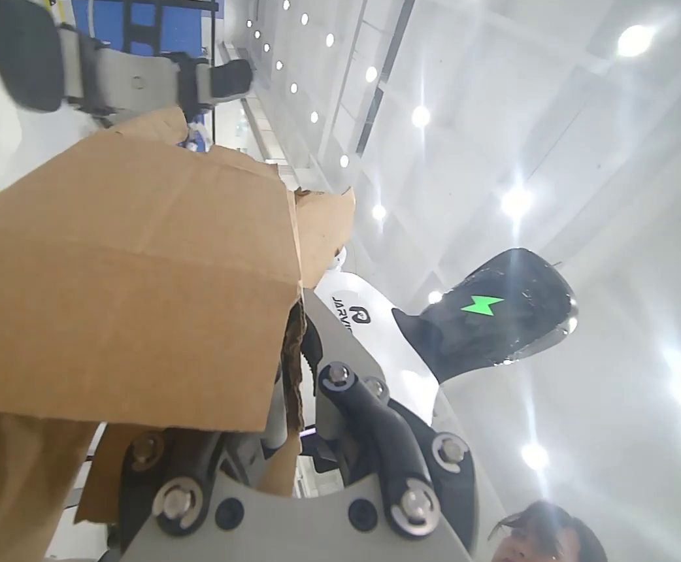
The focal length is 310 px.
Between point (482, 424) and point (523, 12), the one that lies farther from the camera is point (482, 424).
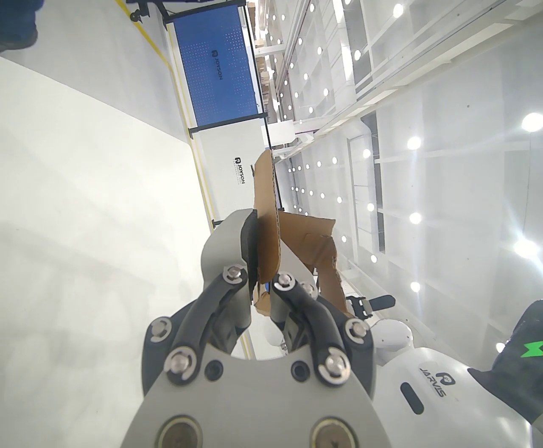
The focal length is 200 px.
Between point (118, 184) and point (169, 108), the one that lies farther from the camera is point (169, 108).
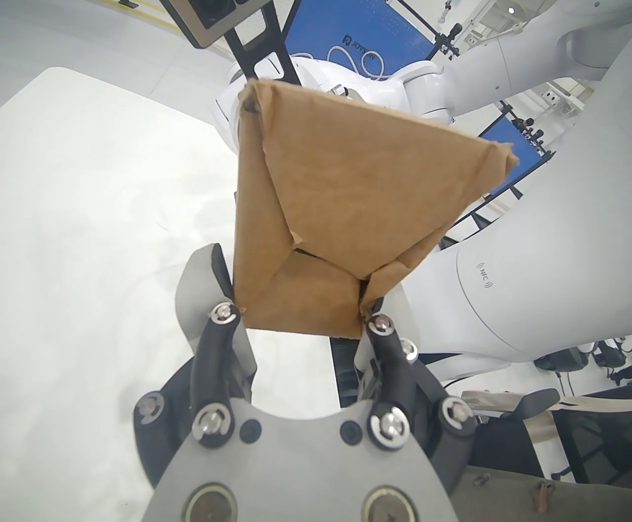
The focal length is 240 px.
Between point (123, 130) and point (260, 204), the one that lies farther from the camera is point (123, 130).
